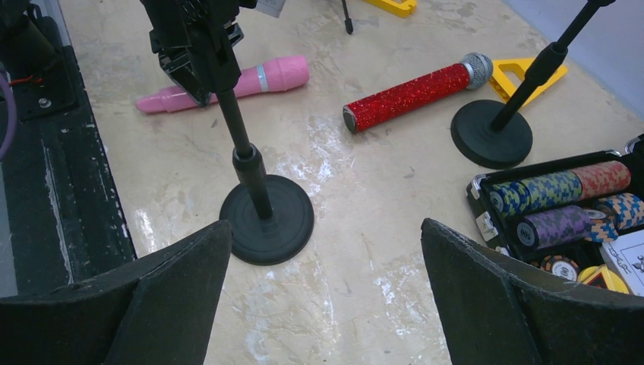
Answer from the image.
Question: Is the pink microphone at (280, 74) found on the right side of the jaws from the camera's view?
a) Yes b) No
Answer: b

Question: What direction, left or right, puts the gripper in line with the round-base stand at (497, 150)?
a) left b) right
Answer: b

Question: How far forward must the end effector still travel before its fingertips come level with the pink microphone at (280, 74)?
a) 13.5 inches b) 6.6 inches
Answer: a

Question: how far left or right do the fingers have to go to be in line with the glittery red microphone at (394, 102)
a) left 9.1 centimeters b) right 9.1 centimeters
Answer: b

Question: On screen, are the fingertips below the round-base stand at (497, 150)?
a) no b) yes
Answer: b

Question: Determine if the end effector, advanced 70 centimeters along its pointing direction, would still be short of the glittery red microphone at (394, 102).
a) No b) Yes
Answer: a

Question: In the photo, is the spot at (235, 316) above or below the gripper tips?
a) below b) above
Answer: a

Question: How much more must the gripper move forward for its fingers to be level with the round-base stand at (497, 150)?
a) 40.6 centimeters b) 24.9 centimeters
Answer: b

